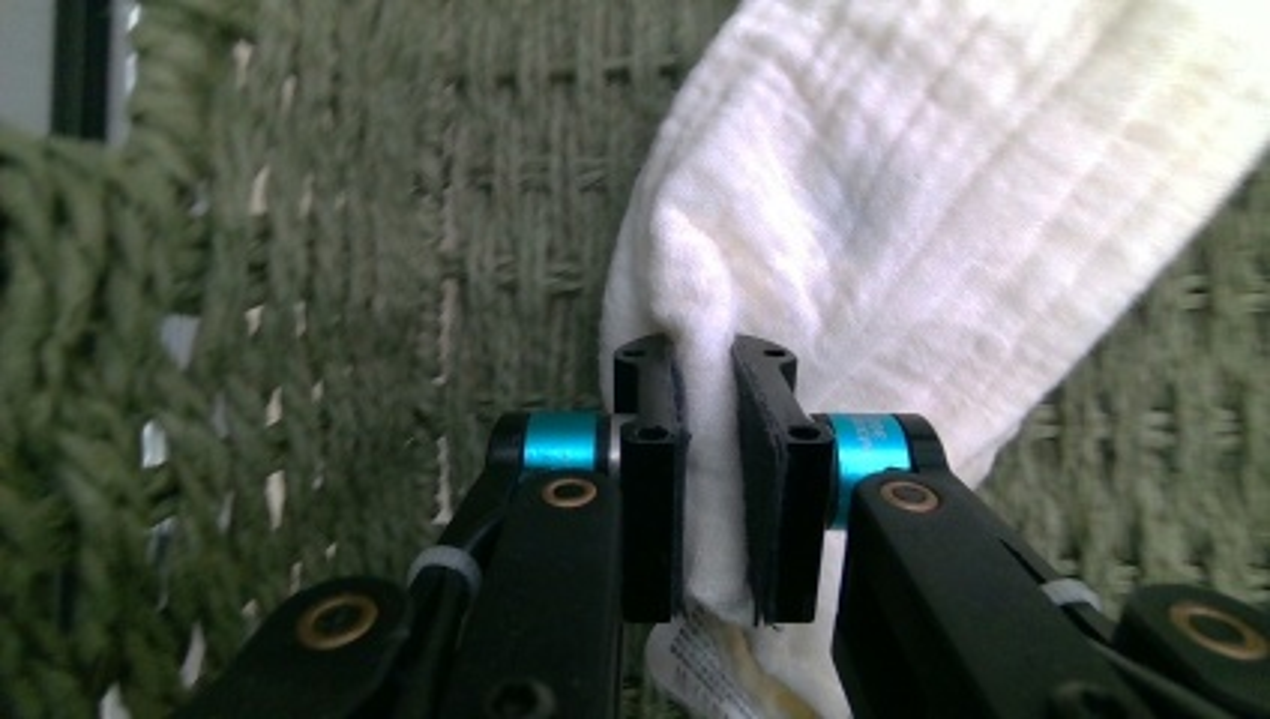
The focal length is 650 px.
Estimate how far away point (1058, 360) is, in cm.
9.5
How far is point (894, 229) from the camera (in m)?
0.10
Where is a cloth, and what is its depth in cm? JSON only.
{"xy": [942, 166], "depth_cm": 9.8}
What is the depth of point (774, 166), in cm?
10.4
